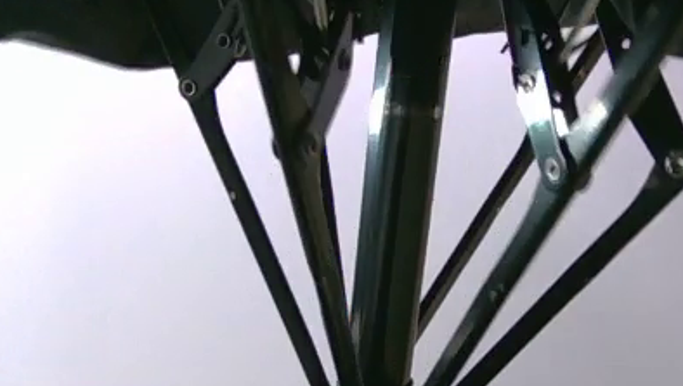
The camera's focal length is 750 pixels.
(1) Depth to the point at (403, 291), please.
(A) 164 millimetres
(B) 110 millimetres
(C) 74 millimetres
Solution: (B) 110 millimetres
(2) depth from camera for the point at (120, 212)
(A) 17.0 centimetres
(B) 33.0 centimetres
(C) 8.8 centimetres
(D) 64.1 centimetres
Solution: (D) 64.1 centimetres
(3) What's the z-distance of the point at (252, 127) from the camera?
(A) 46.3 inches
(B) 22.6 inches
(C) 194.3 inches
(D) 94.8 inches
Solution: (B) 22.6 inches
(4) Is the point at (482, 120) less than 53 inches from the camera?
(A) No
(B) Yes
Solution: (B) Yes
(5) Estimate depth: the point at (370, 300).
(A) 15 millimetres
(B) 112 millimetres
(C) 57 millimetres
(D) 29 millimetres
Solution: (B) 112 millimetres
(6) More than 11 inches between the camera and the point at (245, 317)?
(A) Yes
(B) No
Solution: (A) Yes
